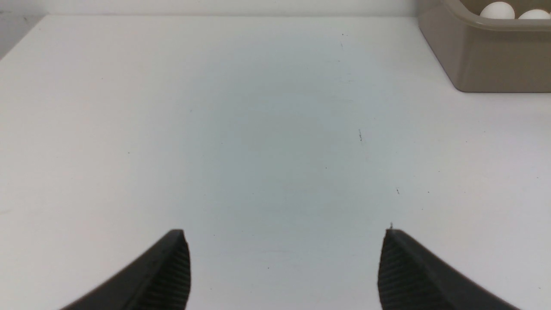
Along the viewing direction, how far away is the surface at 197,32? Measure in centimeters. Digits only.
50.6
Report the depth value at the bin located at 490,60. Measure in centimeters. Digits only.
36.9
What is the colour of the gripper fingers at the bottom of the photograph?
Dark grey to black
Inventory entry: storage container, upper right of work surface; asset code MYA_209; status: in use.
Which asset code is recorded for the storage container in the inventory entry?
The recorded asset code is MYA_209.
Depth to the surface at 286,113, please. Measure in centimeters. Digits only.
38.6
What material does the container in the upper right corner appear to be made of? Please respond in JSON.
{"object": "container", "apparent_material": "plastic"}
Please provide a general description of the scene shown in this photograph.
The photograph shows a mostly empty, pale work surface with a few small dark marks on it. A brownish-grey container holding rounded white objects is partly visible in the upper right corner. Two dark gripper fingers extend into view from the bottom edge.
